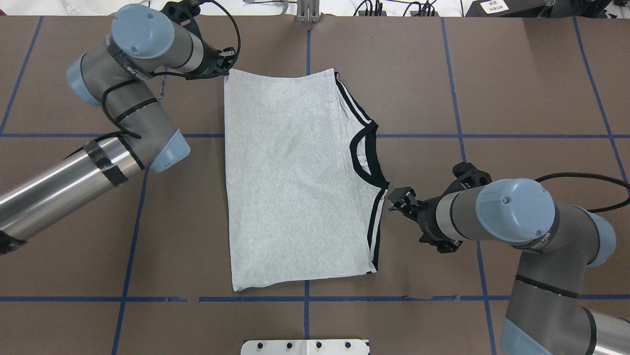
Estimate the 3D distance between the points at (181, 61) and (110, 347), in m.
0.598
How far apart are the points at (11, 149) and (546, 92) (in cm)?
142.1
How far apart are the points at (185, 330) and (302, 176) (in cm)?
42.4
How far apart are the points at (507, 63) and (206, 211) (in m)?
0.921
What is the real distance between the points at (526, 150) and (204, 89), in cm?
87.0
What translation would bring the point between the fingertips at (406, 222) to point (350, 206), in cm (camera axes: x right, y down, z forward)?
-10.7, -2.5, 10.3
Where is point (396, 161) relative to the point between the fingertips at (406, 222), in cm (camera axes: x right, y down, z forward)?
1.4, -13.3, 15.6
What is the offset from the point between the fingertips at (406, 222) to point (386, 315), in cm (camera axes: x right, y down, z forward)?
-3.8, 20.5, 2.5
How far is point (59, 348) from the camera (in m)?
0.713
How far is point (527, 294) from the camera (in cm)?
45.6
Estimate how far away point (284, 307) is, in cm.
74.8
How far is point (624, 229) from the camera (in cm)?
82.3
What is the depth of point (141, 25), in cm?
49.6
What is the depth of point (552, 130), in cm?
90.7
